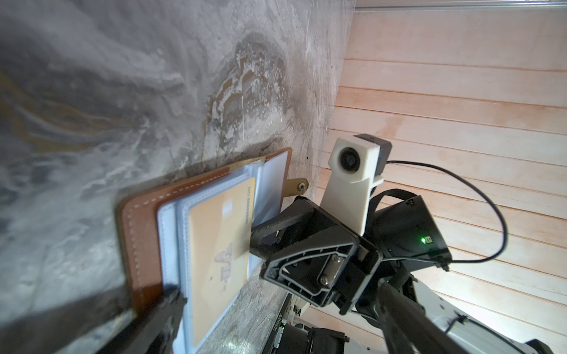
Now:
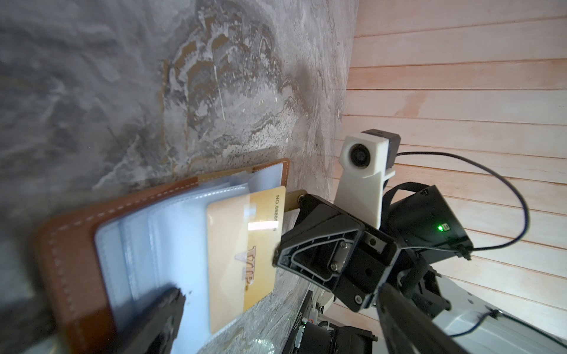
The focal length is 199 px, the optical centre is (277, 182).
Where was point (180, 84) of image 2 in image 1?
[218, 113]
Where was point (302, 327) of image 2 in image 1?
[281, 328]
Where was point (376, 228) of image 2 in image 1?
[361, 235]
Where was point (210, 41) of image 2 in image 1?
[242, 76]
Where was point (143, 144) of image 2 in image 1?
[189, 163]
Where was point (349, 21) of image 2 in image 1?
[342, 46]
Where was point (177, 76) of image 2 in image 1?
[217, 107]
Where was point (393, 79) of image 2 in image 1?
[376, 102]
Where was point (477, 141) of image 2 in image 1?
[443, 164]
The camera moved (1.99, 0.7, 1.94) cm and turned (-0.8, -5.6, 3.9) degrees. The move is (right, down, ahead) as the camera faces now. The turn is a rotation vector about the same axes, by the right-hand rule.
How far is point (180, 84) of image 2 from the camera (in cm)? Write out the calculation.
In image 1: (218, 113)
Lens distortion: small, but non-square pixels can throw off triangulation
Depth by eye ~ 8.8 cm
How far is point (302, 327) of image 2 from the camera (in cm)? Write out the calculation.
In image 1: (281, 328)
Lens distortion: small, but non-square pixels can throw off triangulation
Depth by eye ~ 39.7 cm
